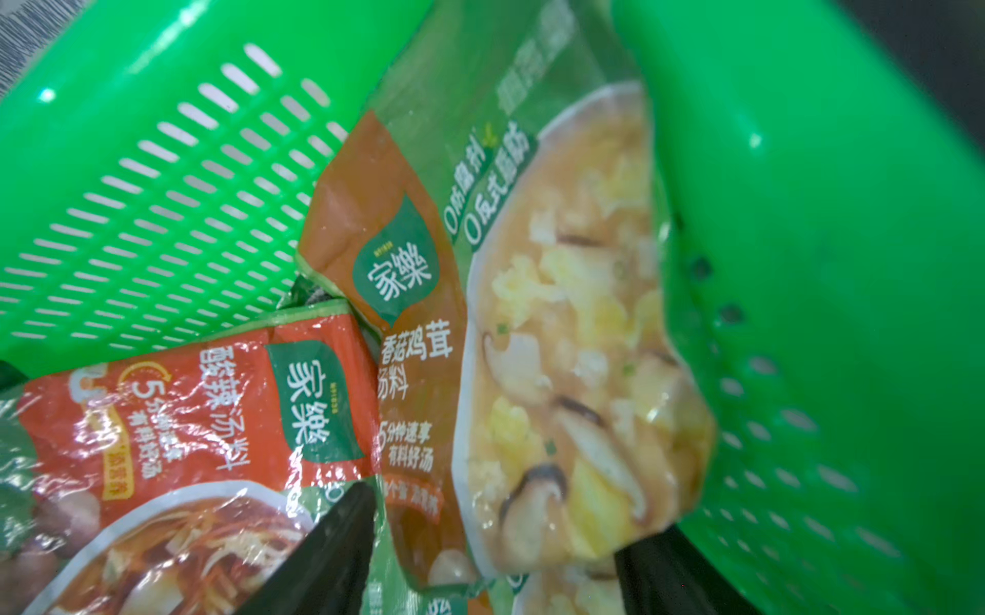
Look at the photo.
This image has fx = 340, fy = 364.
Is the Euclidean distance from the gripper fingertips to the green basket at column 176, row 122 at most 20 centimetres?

Yes.

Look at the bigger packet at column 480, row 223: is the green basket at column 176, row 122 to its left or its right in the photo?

Left.

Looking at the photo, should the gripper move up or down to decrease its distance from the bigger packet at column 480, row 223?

Up.

